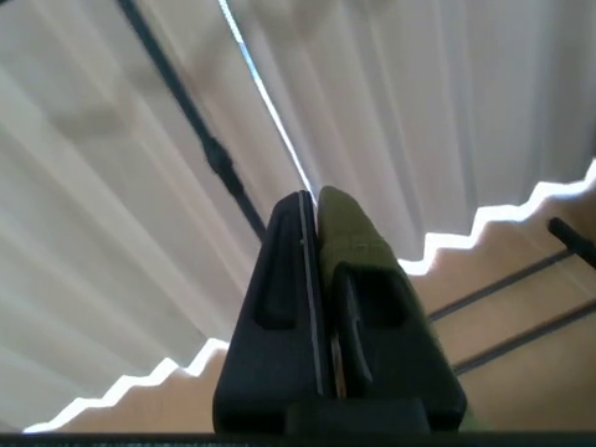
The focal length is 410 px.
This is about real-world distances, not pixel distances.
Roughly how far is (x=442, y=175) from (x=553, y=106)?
0.292 metres

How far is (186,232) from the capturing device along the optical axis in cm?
91.4

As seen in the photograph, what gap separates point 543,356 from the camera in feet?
3.418

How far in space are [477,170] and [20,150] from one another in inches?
39.59

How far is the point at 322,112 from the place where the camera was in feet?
2.619

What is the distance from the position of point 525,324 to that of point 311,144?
0.781 meters

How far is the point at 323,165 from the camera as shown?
0.885 m

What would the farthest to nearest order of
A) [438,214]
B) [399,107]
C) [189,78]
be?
1. [438,214]
2. [399,107]
3. [189,78]

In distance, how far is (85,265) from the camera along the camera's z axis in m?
0.909

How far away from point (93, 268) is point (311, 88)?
0.636 metres

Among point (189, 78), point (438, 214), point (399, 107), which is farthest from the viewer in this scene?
point (438, 214)

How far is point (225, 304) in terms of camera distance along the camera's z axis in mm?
1110

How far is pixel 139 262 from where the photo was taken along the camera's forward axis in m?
0.949

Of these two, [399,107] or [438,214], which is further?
[438,214]

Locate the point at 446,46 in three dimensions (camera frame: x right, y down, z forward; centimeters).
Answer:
(28.9, -34.7, 79.9)

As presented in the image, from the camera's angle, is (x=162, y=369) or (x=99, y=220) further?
(x=162, y=369)

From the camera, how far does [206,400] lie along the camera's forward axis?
1276mm

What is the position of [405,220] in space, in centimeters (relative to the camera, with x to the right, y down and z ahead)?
(27.8, -0.8, 106.6)

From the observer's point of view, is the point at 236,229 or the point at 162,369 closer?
the point at 236,229

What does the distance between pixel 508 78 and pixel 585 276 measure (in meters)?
0.631

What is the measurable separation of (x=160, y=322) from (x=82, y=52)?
712 mm

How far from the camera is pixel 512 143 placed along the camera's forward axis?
3.262ft

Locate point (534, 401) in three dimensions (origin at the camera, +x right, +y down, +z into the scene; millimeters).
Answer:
(565, 427, 980)
